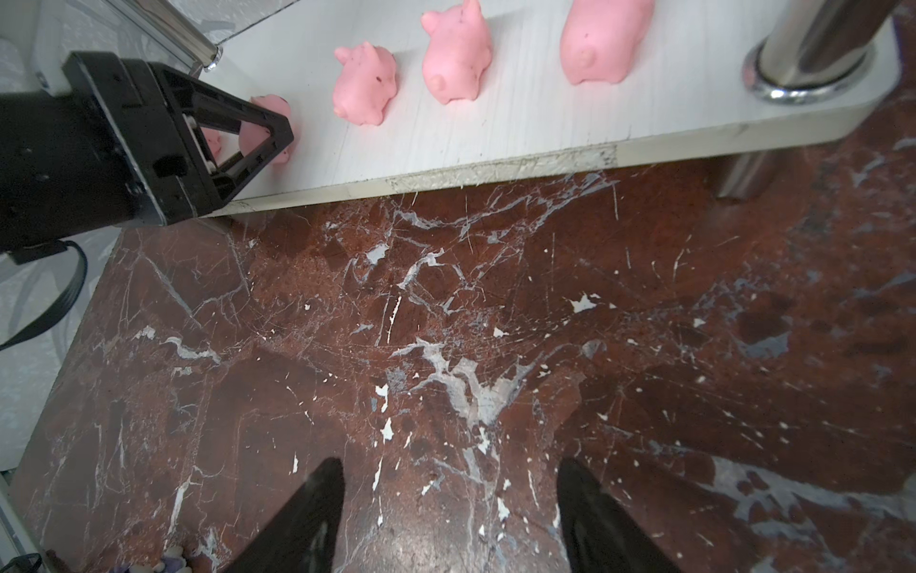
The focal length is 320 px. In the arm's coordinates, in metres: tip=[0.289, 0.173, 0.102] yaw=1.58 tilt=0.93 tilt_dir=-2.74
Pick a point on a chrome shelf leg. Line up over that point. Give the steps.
Chrome shelf leg: at (813, 40)
Going straight down, the gripper lands at: (523, 449)
Offset right in the image ≈ 0.118 m
Offset up in the image ≈ 0.111 m
Image right, in the arm's axes = (cos(yaw), sin(yaw)) = (cos(1.58), sin(1.58)) = (-0.009, 1.000)
Image up, in the arm's axes = (-sin(yaw), cos(yaw)) = (-1.000, -0.009)
Move = offset right × image right + offset up × image up = 0.118 × (-0.009, 1.000) + 0.111 × (-1.000, -0.009) = (-0.112, 0.117) m
New position = tip + move = (0.289, 0.173) + (-0.112, 0.117) = (0.177, 0.290) m
Distance to move = √((-0.112)² + 0.117²) = 0.162 m
Lined up before moving (within 0.02 m)? 0.162 ≥ 0.02, so no
